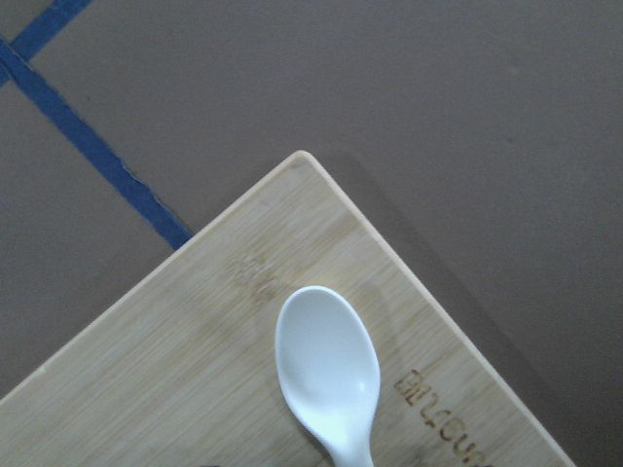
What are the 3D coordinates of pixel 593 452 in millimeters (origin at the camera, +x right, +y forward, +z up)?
(112, 179, -86)

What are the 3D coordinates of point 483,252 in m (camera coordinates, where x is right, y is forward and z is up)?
(0.067, 0.178, -0.006)

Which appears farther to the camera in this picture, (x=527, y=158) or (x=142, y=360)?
(x=527, y=158)

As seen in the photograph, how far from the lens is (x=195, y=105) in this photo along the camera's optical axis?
174 millimetres

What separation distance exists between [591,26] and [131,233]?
198mm

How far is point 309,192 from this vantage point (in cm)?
16.0

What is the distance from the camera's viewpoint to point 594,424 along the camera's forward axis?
0.18m

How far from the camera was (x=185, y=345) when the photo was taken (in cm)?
15.9

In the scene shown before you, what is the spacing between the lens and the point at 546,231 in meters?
0.18

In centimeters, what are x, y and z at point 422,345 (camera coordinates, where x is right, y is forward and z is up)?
(3.9, 16.1, -3.9)

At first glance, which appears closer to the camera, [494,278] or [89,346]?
[89,346]

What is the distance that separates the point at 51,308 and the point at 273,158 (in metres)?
0.10

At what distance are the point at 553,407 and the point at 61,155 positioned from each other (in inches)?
8.46

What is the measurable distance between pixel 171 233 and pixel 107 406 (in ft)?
0.21

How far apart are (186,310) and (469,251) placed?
109 mm

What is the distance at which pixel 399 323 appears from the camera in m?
0.16

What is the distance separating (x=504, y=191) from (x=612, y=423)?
0.10 m

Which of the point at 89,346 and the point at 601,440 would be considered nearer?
the point at 89,346

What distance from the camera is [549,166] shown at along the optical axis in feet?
0.59

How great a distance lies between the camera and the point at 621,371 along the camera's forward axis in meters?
0.18

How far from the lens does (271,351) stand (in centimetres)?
15.9
